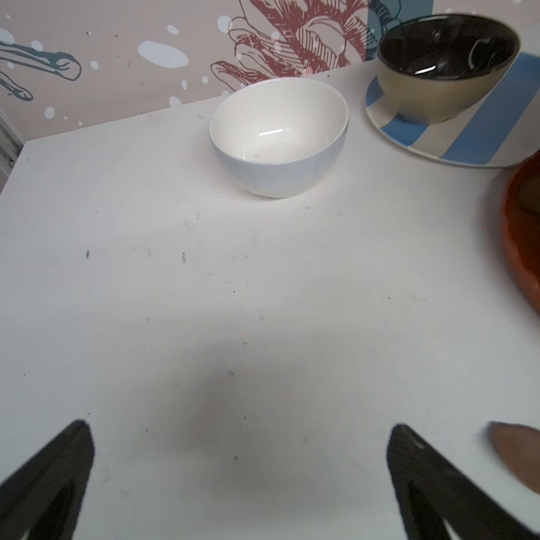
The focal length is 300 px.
What translation of the gripper, in its own frame, lands the fingertips on the striped plate at (517, 127)?

right 26.2 centimeters, up 6.7 centimeters and forward 24.9 centimeters

What translation of the gripper, in its own frame, lands the fingertips on the small white bowl at (278, 136)?

right 3.8 centimeters, up 5.7 centimeters and forward 26.6 centimeters

